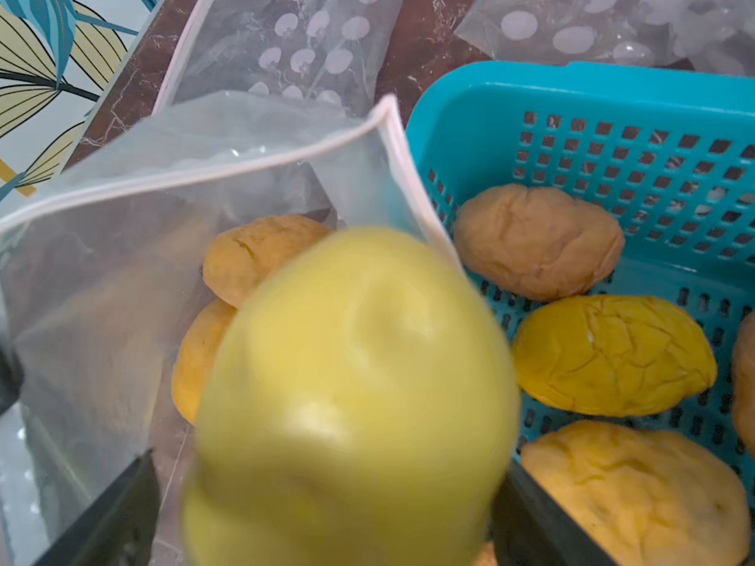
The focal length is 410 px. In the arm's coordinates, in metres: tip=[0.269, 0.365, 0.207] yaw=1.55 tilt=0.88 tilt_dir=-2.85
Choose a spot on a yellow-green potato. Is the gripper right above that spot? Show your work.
Yellow-green potato: at (608, 356)
Going straight down, the gripper lands at: (321, 475)
Offset right in the image ≈ 0.092 m
Offset up in the image ≈ 0.035 m
Image right, in the arm's axes = (cos(yaw), sin(yaw)) = (cos(1.55), sin(1.55)) = (0.021, 1.000)
Image up, in the arm's axes = (-sin(yaw), cos(yaw)) = (-1.000, 0.021)
Move = offset right × image right + offset up × image up = 0.092 × (0.021, 1.000) + 0.035 × (-1.000, 0.021) = (-0.033, 0.093) m
New position = tip + move = (0.269, 0.365) + (-0.033, 0.093) = (0.236, 0.458) m
Length of the move = √((-0.033)² + 0.093²) = 0.099 m
Lined up (within 0.02 m)? 0.099 ≥ 0.02, so no
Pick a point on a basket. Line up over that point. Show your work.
Basket: at (752, 180)
Going straight down, the gripper lands at: (321, 475)
Offset right in the image ≈ 0.154 m
Offset up in the image ≈ 0.099 m
Image right, in the arm's axes = (cos(yaw), sin(yaw)) = (cos(1.55), sin(1.55)) = (0.021, 1.000)
Image up, in the arm's axes = (-sin(yaw), cos(yaw)) = (-1.000, 0.021)
Move = offset right × image right + offset up × image up = 0.154 × (0.021, 1.000) + 0.099 × (-1.000, 0.021) = (-0.096, 0.156) m
New position = tip + move = (0.269, 0.365) + (-0.096, 0.156) = (0.173, 0.521) m
Length of the move = √((-0.096)² + 0.156²) = 0.183 m
Already lined up (within 0.02 m)? 0.183 ≥ 0.02, so no
